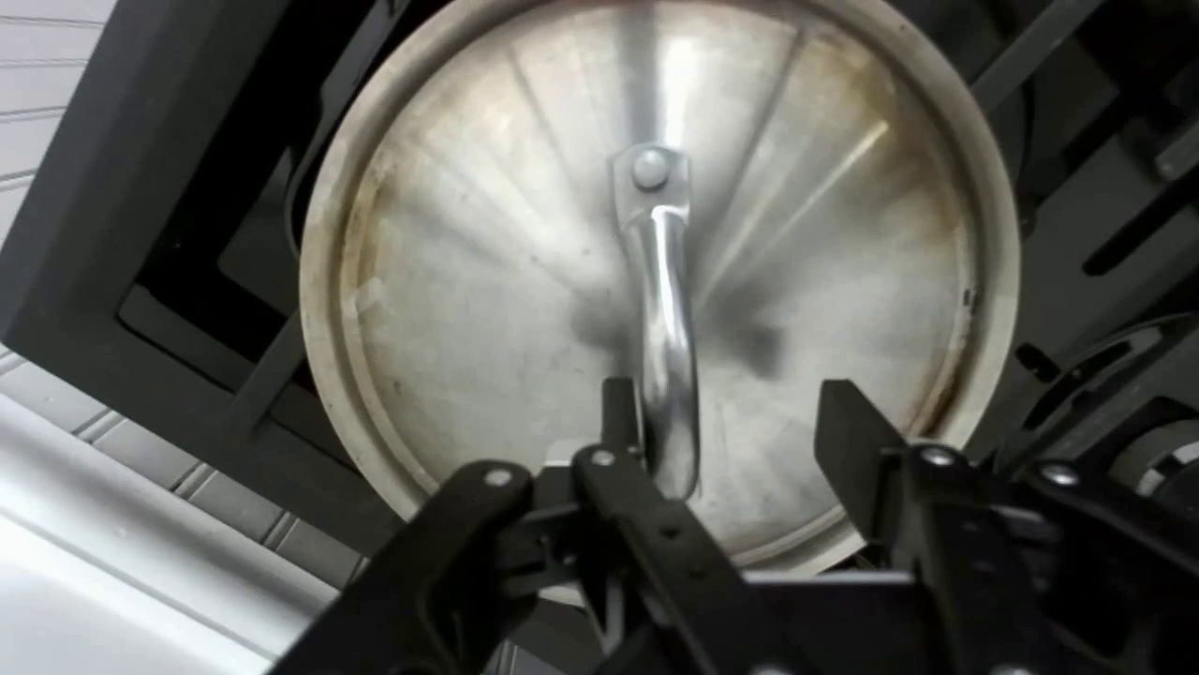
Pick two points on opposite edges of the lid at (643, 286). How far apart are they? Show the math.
Actual size ≈ 18.9 cm
Edge pixels: (301, 286), (1017, 286)
Size in the image = 1017 - 301 = 716 px
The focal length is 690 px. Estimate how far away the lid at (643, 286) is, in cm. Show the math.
Depth = focal length · actual size / size in the image = 690 · 18.9 / 716 = 18.2 cm
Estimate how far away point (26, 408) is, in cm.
27.9
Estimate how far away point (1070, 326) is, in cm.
24.4
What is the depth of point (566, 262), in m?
0.176
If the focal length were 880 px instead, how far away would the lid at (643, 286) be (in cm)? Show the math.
Depth = focal length · actual size / size in the image = 880 · 18.9 / 716 = 23.2 cm
